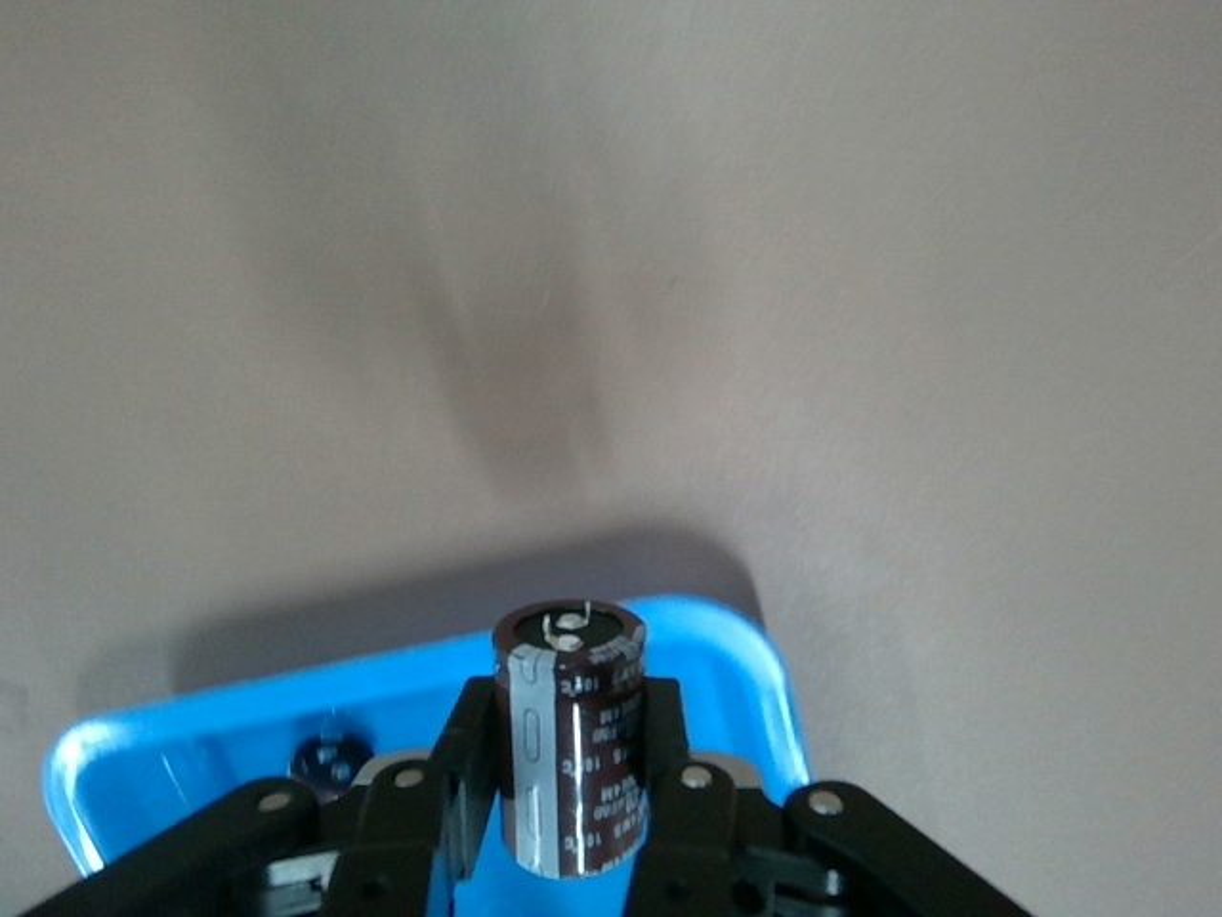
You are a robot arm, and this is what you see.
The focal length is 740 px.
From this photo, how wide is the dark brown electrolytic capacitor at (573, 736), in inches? 1.0 in
